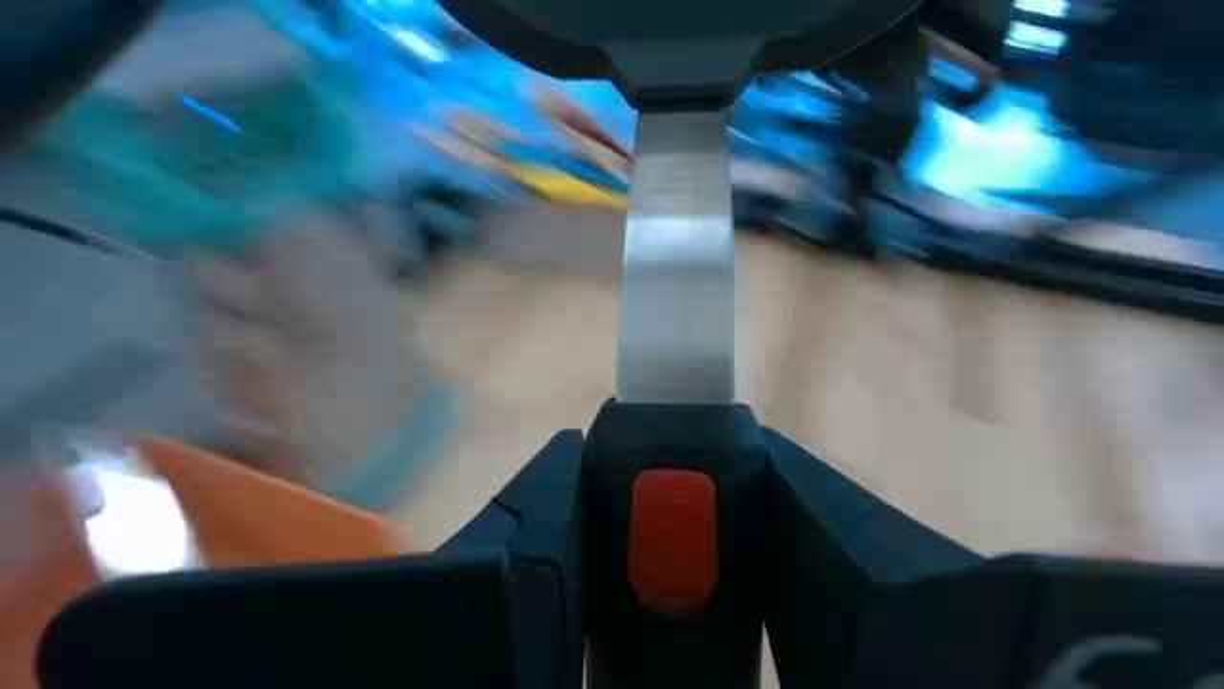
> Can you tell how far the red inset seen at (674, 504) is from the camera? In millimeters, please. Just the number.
83
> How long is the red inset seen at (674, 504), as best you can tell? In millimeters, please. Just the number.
19
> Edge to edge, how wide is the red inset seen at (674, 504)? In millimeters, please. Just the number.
12
